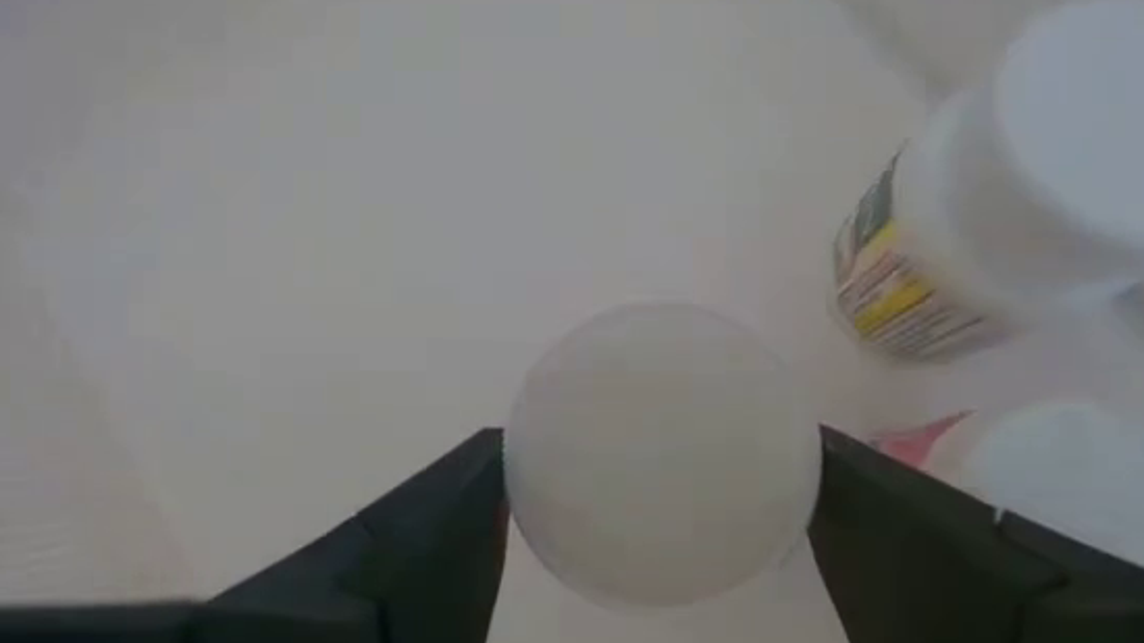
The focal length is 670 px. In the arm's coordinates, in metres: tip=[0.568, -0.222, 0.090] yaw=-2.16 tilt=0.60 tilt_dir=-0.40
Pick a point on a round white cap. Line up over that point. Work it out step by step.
Round white cap: pixel (660, 431)
Going straight down, the gripper lands at: (658, 459)
Error right in the image ~ 0.001 m
Error up in the image ~ 0.003 m
Image right, in the arm's axes = (cos(yaw), sin(yaw)) = (cos(-2.16), sin(-2.16)) = (-0.556, -0.831)
Image up, in the arm's axes = (-sin(yaw), cos(yaw)) = (0.831, -0.556)
Move = error right * image right + error up * image up = 0.001 * (-0.556, -0.831) + 0.003 * (0.831, -0.556) = (0.002, -0.002) m
Target = tip + move = (0.568, -0.222) + (0.002, -0.002) = (0.570, -0.224) m
Distance to move = sqrt(0.002**2 + (-0.002)**2) = 0.003 m
Lined up to begin with (within 0.02 m)? 0.003 < 0.02, so yes
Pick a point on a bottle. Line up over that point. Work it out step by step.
Bottle: pixel (1076, 171)
Going straight down, the gripper lands at: (658, 459)
Error right in the image ~ 0.067 m
Error up in the image ~ 0.044 m
Image right, in the arm's axes = (cos(yaw), sin(yaw)) = (cos(-2.16), sin(-2.16)) = (-0.556, -0.831)
Image up, in the arm's axes = (-sin(yaw), cos(yaw)) = (0.831, -0.556)
Move = error right * image right + error up * image up = 0.067 * (-0.556, -0.831) + 0.044 * (0.831, -0.556) = (-0.001, -0.080) m
Target = tip + move = (0.568, -0.222) + (-0.001, -0.080) = (0.567, -0.302) m
Distance to move = sqrt((-0.001)**2 + (-0.080)**2) = 0.080 m
Lined up to begin with (within 0.02 m)? 0.080 >= 0.02, so no
